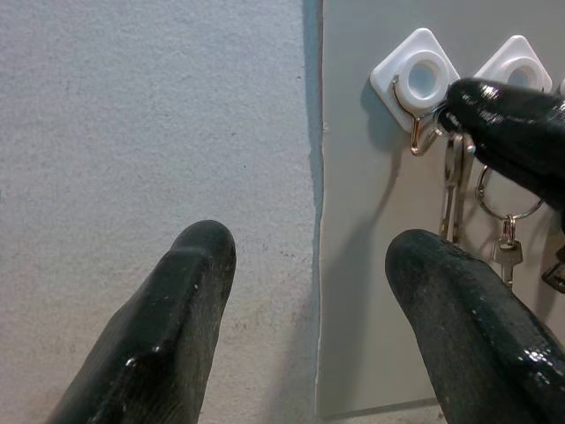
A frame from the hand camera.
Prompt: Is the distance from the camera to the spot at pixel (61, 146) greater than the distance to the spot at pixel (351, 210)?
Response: nope

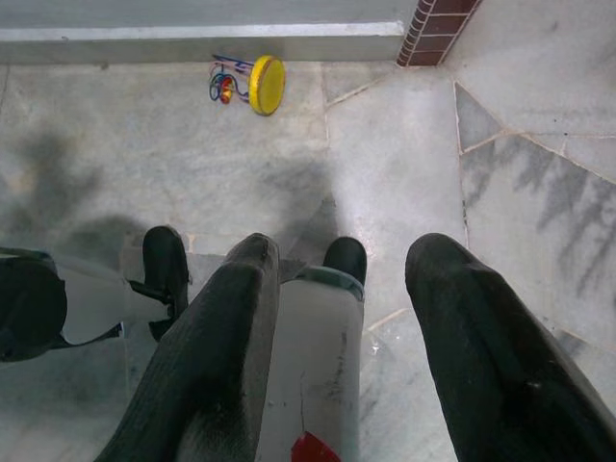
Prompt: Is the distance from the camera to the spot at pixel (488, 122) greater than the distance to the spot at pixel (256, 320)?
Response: yep

